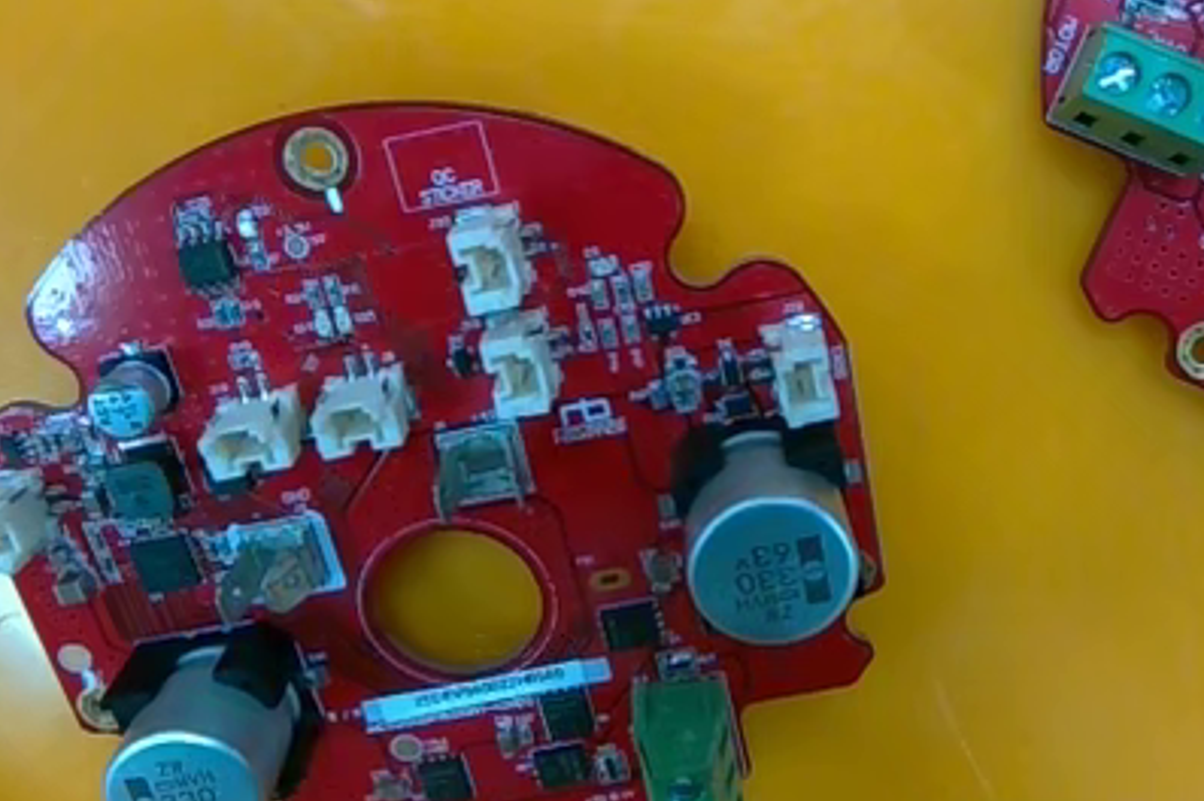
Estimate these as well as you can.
### From this photo, how wide is the silver cylinder at (762,547)?
The breadth of the silver cylinder at (762,547) is about 1.5 cm.

### the depth at the large red circuit board at (595,508)?
The large red circuit board at (595,508) is at a depth of 12.5 cm.

### Find the real distance, not the image one, between the large red circuit board at (595,508) and the silver cylinder at (762,547).
Measured point to point, the large red circuit board at (595,508) and the silver cylinder at (762,547) are 2.3 cm apart.

